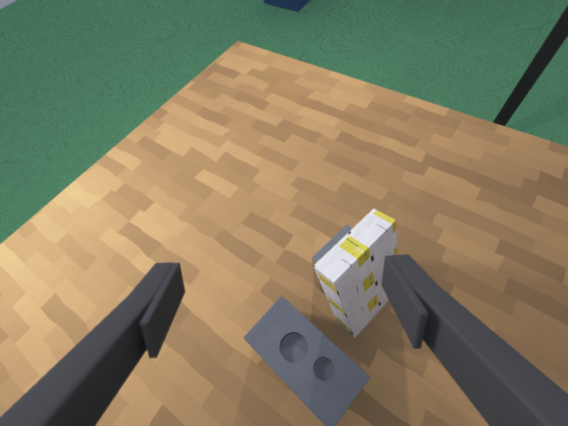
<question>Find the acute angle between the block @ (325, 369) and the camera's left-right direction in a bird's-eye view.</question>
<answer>43°.</answer>
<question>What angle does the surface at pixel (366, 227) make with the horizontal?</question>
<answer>16°.</answer>
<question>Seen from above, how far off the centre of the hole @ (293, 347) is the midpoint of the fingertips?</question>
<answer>15 mm.</answer>
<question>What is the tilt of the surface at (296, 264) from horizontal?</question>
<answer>0°.</answer>
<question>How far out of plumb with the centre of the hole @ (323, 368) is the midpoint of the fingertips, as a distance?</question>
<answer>25 mm.</answer>
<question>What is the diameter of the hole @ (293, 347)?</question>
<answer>31 mm.</answer>
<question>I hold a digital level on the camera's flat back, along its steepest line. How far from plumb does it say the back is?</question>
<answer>59°.</answer>
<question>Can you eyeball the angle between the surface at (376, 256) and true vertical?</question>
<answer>16°.</answer>
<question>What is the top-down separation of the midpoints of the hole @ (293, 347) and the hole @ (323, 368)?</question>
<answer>37 mm.</answer>
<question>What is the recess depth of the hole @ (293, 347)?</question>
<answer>8 mm.</answer>
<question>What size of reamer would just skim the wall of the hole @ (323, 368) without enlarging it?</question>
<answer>22 mm.</answer>
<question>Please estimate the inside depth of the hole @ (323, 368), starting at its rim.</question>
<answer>7 mm.</answer>
